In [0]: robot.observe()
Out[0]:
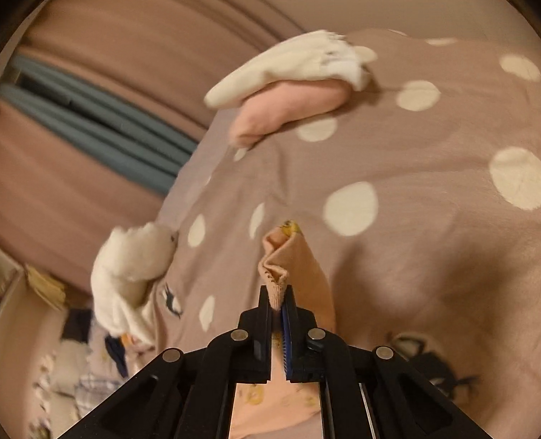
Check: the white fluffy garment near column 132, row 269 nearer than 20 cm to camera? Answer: No.
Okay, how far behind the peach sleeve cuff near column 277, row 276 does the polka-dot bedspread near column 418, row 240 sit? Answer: 3.9 cm.
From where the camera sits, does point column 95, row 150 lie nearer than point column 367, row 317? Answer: No.
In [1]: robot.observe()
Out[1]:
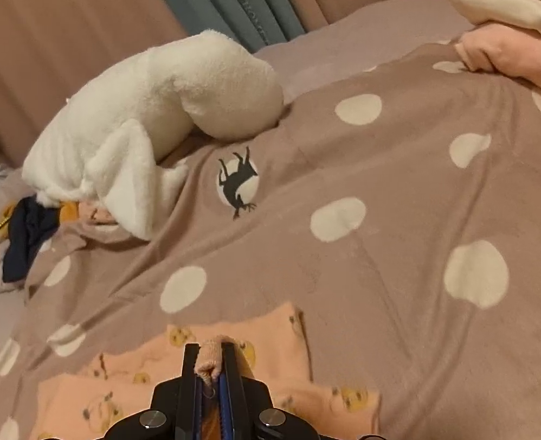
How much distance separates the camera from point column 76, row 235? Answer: 49.6 cm.
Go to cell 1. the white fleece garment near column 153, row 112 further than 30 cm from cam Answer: Yes.
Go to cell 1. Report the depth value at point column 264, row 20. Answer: 100.1 cm.
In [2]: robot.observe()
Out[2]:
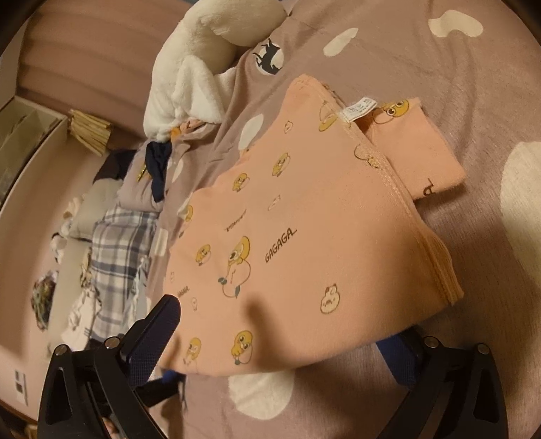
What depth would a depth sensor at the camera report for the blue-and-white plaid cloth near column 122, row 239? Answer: 70.3 cm.
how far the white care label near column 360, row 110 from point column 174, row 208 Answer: 44.2 cm.
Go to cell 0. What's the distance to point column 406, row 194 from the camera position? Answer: 17.8 cm.
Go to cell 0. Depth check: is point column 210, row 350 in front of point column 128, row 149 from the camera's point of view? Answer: Yes.
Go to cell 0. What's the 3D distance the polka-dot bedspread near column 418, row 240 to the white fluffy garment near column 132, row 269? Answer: 55.4 cm.
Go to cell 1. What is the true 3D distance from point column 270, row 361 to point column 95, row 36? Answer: 128.2 cm.
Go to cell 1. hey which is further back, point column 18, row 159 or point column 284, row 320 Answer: Point column 18, row 159.
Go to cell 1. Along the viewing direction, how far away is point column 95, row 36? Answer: 100.0 cm.
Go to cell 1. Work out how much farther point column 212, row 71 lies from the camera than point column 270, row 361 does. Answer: 15.8 cm.
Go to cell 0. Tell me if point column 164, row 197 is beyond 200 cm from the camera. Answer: No.
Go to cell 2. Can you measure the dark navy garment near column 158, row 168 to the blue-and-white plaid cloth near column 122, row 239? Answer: 33.1 cm.
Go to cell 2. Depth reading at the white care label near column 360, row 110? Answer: 10.8 cm.
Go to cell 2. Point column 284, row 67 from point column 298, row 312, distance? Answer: 36.9 cm.
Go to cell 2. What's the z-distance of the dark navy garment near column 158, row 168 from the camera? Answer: 61.6 cm.
